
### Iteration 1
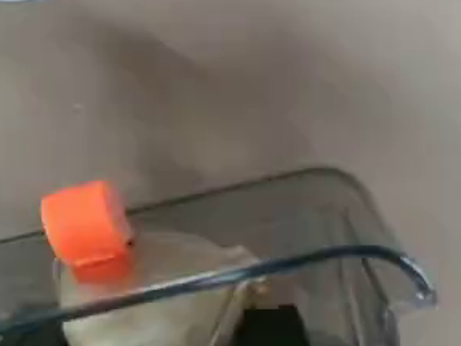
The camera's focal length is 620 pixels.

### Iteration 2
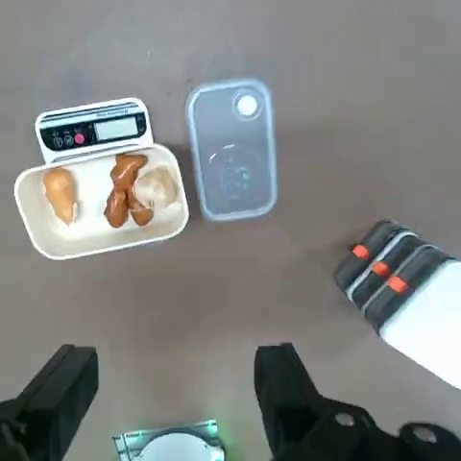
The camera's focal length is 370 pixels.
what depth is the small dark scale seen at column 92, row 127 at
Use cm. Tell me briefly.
Roughly 48.7 centimeters from the viewpoint.

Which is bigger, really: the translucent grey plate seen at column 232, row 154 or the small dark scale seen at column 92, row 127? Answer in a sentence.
my pick is the translucent grey plate

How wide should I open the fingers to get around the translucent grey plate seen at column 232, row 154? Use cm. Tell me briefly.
Looks like 11.7 centimeters.

